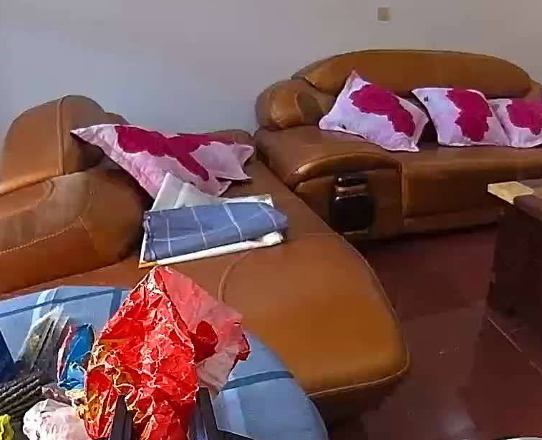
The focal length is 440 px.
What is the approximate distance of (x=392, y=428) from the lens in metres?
1.029

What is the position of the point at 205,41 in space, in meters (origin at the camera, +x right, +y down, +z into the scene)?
(-0.328, -1.056, 2.435)

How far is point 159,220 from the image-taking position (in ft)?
3.935

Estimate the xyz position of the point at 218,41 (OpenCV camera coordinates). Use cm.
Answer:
(-25.6, -105.3, 245.3)

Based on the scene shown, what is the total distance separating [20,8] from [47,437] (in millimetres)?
2658

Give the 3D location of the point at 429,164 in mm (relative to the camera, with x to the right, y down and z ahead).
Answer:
(723, -266, 1899)

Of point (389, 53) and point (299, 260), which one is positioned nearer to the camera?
point (299, 260)

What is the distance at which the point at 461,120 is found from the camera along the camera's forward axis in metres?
2.182

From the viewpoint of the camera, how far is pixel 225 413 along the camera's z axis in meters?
0.314

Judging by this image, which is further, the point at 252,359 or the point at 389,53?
the point at 389,53

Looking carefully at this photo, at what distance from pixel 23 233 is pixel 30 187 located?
18.6 centimetres

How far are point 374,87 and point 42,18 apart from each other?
1878mm

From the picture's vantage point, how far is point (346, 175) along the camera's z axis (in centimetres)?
182.4

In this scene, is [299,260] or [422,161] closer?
[299,260]

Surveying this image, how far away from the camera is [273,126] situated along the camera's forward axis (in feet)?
7.793

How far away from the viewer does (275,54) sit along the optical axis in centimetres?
255.4

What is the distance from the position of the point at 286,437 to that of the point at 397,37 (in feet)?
9.514

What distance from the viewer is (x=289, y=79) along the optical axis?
2.510 m

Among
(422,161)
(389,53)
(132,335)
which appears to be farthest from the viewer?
(389,53)

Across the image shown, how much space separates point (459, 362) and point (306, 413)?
1.129 metres

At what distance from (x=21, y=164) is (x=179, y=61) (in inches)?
55.51

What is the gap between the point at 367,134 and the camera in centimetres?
206.4

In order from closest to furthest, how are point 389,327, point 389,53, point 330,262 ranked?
point 389,327 < point 330,262 < point 389,53
